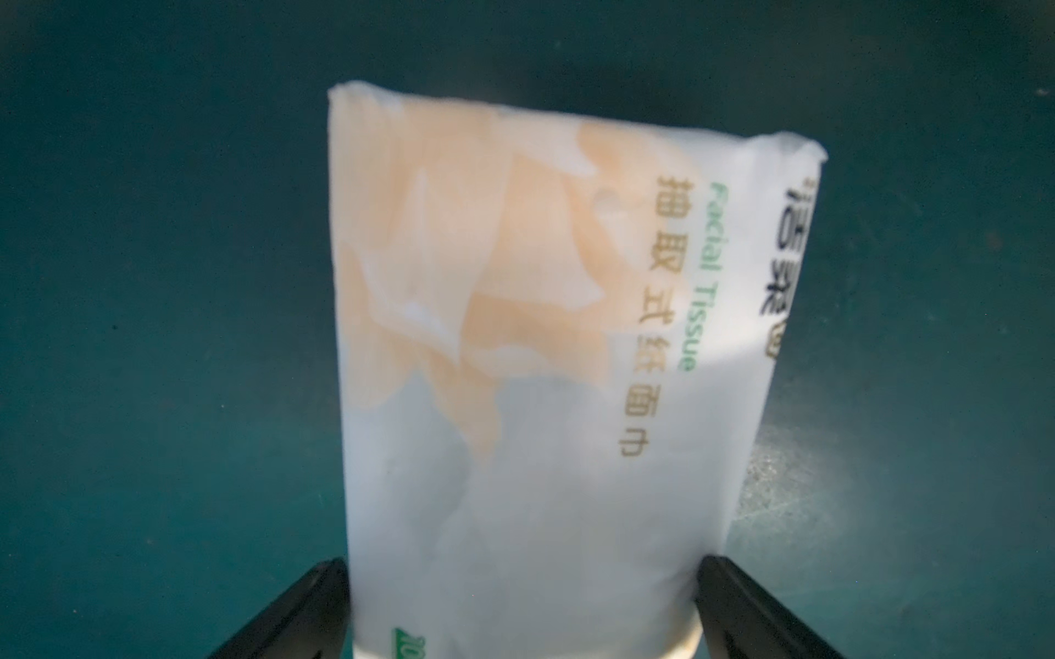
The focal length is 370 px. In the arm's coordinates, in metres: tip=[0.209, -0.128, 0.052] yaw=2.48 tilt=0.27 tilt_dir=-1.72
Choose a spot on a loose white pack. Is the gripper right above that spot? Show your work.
Loose white pack: at (543, 341)
Going straight down, the gripper lands at: (537, 465)
Offset right in the picture ≈ 0.005 m
Offset up in the picture ≈ 0.055 m
Picture right, in the arm's axes = (cos(yaw), sin(yaw)) = (cos(2.48), sin(2.48)) = (-0.789, 0.614)
Picture up, in the arm's axes = (-sin(yaw), cos(yaw)) = (-0.614, -0.789)
Move = offset right × picture right + offset up × picture up = 0.005 × (-0.789, 0.614) + 0.055 × (-0.614, -0.789) = (-0.038, -0.040) m
Target = tip + move = (0.209, -0.128) + (-0.038, -0.040) = (0.171, -0.168) m
Length of the move = √((-0.038)² + (-0.040)²) = 0.055 m
Lined up (within 0.02 m)? 0.055 ≥ 0.02, so no
